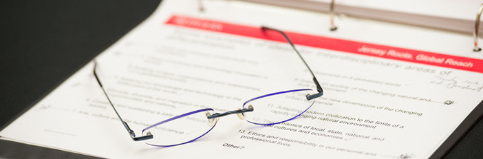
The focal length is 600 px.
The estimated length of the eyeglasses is 13 cm.
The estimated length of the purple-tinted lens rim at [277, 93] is 5 cm.
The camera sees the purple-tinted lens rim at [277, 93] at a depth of 41 cm.
